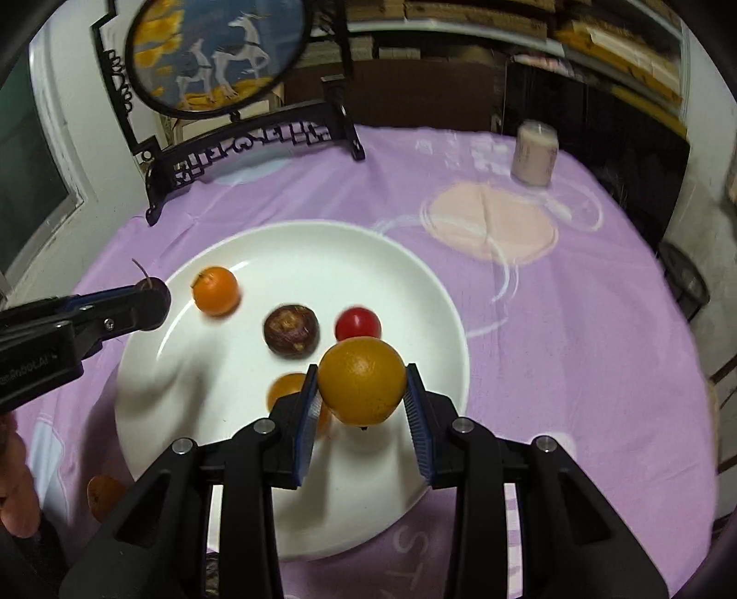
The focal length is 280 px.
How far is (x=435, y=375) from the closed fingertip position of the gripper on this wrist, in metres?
0.051

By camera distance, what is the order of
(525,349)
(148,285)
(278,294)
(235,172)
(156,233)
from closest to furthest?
1. (148,285)
2. (525,349)
3. (278,294)
4. (156,233)
5. (235,172)

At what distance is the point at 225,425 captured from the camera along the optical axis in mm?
160

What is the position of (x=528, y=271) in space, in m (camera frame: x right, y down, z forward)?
(0.151, -0.027, 0.231)

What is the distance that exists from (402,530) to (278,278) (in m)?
0.213

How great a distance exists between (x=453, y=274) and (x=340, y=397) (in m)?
0.172

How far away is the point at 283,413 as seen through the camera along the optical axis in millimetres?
88

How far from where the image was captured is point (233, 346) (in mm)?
199

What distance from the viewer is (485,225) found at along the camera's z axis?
27.8 centimetres

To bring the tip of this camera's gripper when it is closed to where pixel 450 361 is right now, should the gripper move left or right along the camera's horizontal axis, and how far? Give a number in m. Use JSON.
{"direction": "right", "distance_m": 0.048}

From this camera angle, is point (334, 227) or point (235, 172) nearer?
point (334, 227)

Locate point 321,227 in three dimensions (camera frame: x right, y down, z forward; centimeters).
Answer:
(-3.8, -6.3, 23.9)

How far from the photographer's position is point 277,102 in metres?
0.901

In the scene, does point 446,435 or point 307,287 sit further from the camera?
point 307,287

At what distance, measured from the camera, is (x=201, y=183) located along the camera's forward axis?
1.383ft

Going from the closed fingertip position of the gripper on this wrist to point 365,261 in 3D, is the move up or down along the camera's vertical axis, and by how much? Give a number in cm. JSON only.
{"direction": "up", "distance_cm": 6.8}

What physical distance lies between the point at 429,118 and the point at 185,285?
1.024 m

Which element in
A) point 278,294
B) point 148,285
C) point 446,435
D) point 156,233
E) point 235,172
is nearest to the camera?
point 446,435

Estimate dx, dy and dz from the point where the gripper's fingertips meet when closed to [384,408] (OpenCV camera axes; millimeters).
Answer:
(6, 3, -30)

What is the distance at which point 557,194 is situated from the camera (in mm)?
320

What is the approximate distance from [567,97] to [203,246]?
8.603 feet

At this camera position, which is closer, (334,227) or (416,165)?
(334,227)

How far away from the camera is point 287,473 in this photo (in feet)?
0.209

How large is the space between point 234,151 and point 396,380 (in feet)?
1.590

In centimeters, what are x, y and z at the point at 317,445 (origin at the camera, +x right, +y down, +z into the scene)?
(-2.8, 8.6, 15.2)

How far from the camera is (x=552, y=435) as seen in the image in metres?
0.141
